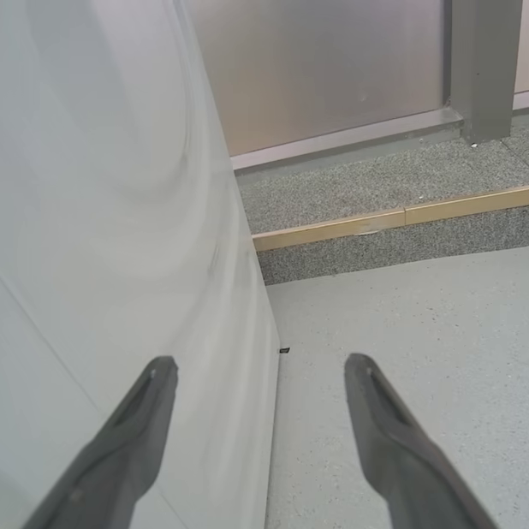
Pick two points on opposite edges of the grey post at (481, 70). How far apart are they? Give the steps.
Physical size ≈ 13.0 cm
Edges: (450, 70), (515, 72)
Size in the image = √((515 − 450)² + (72 − 70)²) = 65 px
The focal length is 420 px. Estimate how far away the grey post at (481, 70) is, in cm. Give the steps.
Distance from the camera = focal length × physical size / size in the image = 420 × 13.0 / 65 = 84.0 cm
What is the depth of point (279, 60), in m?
0.924
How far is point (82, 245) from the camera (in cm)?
21.4
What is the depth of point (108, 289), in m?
0.232
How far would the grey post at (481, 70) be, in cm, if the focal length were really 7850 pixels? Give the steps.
Distance from the camera = focal length × physical size / size in the image = 7850 × 13.0 / 65 = 1570.0 cm
